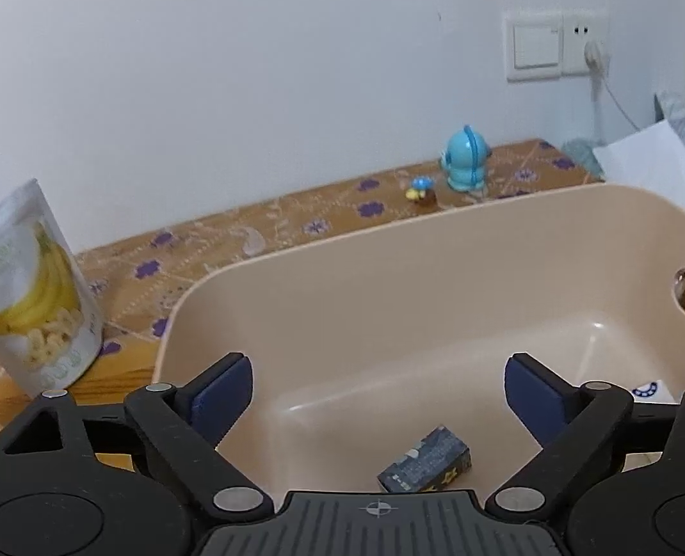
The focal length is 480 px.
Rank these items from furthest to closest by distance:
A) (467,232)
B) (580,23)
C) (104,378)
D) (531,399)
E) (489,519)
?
1. (580,23)
2. (104,378)
3. (467,232)
4. (531,399)
5. (489,519)

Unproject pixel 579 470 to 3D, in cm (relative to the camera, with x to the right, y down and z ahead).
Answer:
(3.7, 3.2, 6.6)

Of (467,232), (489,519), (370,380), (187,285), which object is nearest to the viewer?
(489,519)

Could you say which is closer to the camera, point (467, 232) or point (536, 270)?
point (467, 232)

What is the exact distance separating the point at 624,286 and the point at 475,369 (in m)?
0.121

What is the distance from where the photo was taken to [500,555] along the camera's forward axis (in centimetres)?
5.0

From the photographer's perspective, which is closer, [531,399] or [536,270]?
[531,399]

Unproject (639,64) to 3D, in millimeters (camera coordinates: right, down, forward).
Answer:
(447, -320, 569)

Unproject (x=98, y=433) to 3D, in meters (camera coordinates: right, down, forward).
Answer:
(-0.052, 0.033, 0.088)

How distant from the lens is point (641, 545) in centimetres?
4.6

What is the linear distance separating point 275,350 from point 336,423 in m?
0.063

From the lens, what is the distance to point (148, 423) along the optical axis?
0.275ft

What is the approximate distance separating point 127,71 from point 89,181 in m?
0.136

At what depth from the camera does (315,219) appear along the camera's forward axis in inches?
20.04

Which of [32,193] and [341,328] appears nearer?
[341,328]

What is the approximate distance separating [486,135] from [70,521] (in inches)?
24.32

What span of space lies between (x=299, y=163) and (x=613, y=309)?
1.250 feet

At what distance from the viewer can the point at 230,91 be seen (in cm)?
47.8

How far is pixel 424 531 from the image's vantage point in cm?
5.6

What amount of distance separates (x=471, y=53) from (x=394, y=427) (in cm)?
44.1

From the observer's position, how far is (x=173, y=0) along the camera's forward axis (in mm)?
403

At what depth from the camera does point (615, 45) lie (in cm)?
54.3

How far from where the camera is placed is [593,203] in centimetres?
27.1
